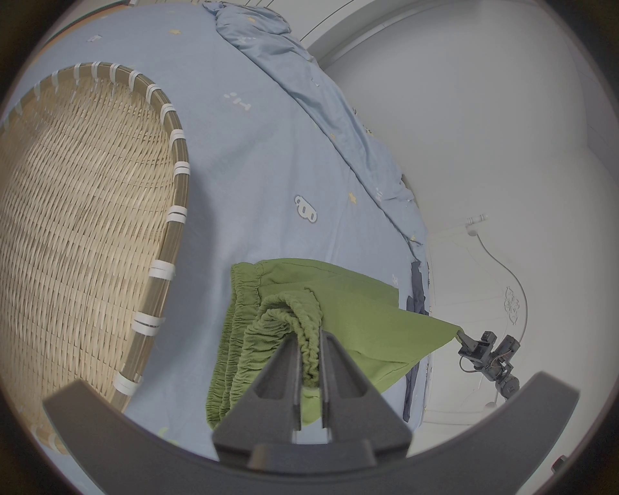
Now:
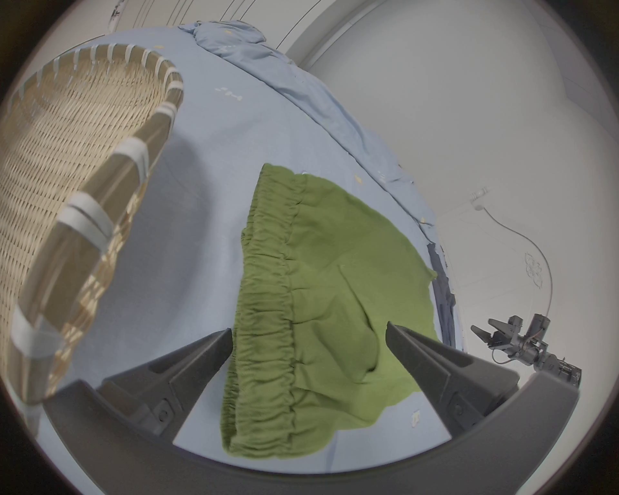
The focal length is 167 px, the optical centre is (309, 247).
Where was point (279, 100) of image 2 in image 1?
[290, 106]
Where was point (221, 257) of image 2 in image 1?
[216, 287]
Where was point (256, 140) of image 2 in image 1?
[256, 164]
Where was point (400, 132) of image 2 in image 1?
[411, 143]
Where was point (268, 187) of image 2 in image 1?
moved
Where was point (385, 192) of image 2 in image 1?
[379, 209]
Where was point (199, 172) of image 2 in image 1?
[200, 205]
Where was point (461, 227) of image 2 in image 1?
[450, 248]
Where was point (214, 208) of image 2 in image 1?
[212, 243]
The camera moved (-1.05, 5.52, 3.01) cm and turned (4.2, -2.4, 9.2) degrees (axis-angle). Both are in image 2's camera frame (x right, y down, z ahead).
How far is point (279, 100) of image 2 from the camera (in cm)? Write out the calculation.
Match in image 1: (290, 106)
Lens distortion: too large to triangulate
Depth by eye: about 31.1 cm
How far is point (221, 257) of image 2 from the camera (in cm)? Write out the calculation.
Match in image 1: (216, 287)
Lens distortion: too large to triangulate
Depth by eye: about 11.6 cm
